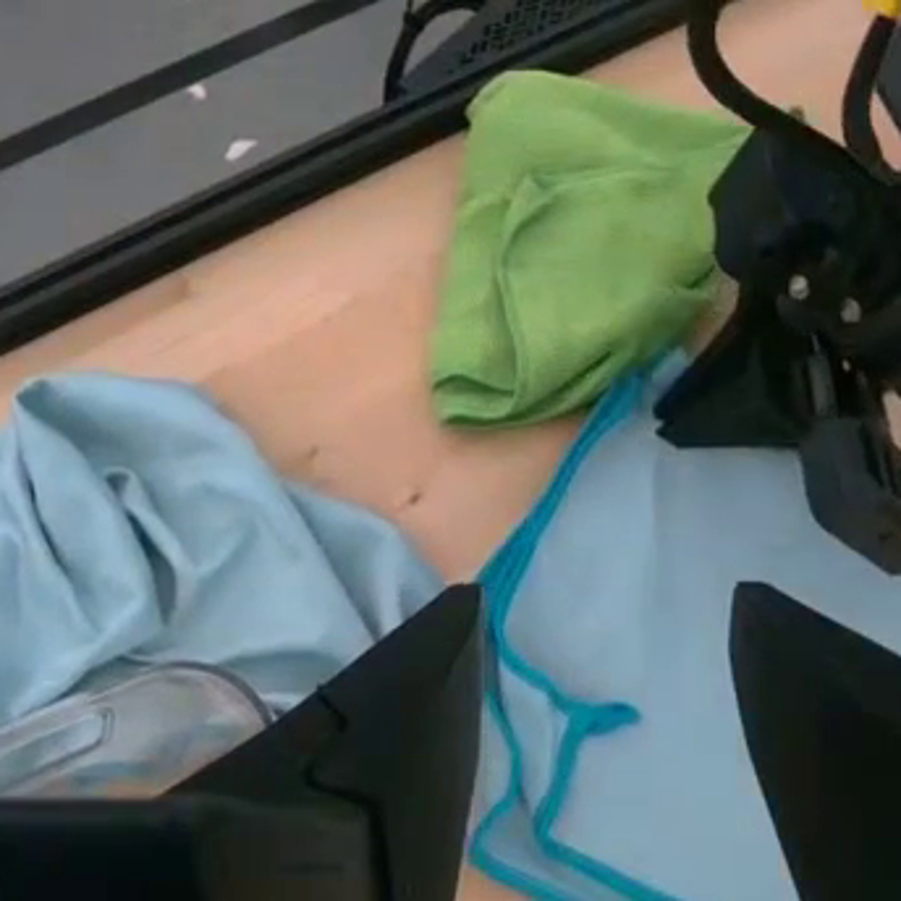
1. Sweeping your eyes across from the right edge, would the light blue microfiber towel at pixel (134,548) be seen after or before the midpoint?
After
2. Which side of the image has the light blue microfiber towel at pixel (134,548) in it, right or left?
Left
